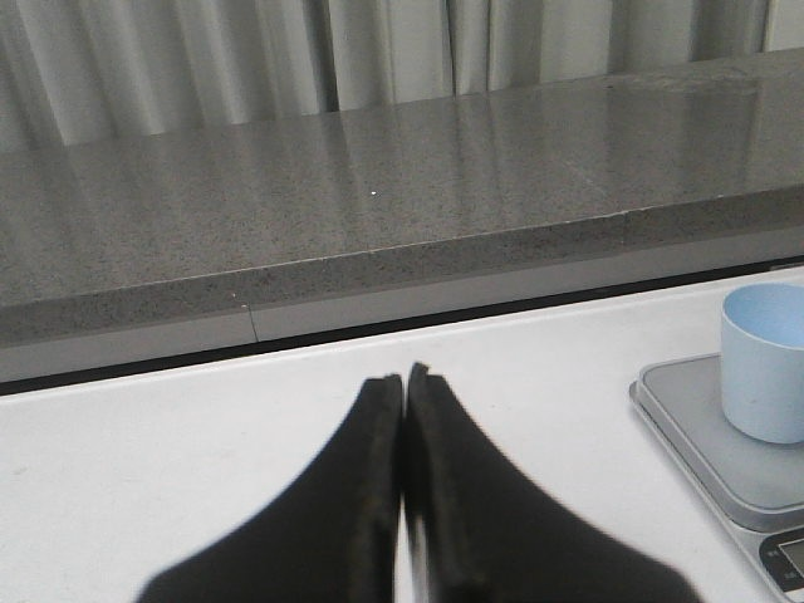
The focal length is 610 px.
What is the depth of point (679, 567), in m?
0.368
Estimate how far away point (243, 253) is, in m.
0.606
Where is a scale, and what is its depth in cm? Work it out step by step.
Location: (749, 480)
Edge pixels: (705, 499), (777, 445)
Size in pixels = sqrt((777 - 705)**2 + (499 - 445)**2) = 90 px
Actual size ~ 5.8 cm
Depth = focal length * actual size / size in pixels = 610 * 5.8 / 90 = 39.3 cm
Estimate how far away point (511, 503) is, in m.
0.074
